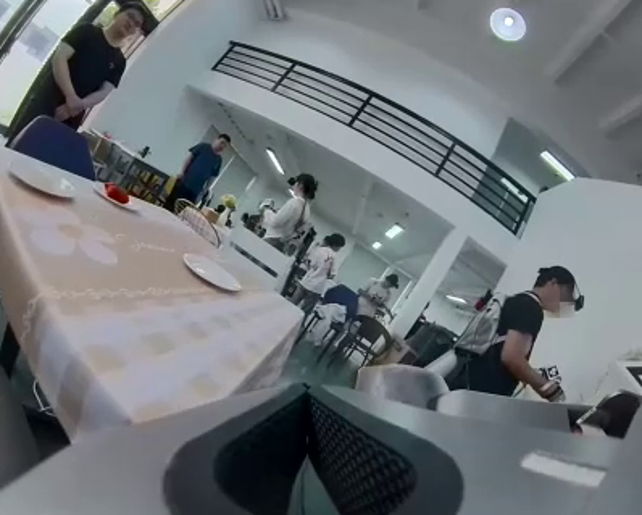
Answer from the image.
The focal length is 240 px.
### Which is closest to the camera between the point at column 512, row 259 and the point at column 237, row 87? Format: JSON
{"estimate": "point at column 512, row 259"}

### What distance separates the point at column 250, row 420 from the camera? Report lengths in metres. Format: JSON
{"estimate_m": 0.07}

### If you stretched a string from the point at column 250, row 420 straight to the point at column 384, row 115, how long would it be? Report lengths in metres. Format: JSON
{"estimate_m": 4.25}

